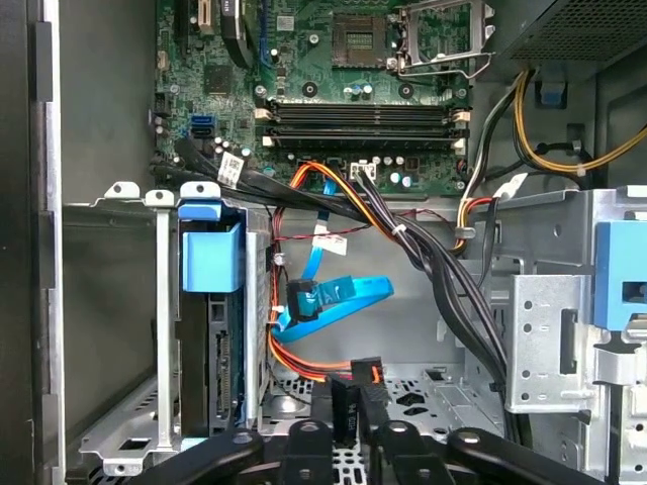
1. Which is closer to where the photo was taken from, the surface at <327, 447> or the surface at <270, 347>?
The surface at <327, 447>
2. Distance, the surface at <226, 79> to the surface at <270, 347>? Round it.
0.21 meters
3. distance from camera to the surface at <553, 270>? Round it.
0.20 meters
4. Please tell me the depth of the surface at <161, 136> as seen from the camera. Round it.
0.31 meters
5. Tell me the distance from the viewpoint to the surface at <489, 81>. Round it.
0.32 meters
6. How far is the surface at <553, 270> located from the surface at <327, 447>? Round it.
0.15 meters
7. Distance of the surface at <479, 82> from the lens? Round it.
0.32 meters
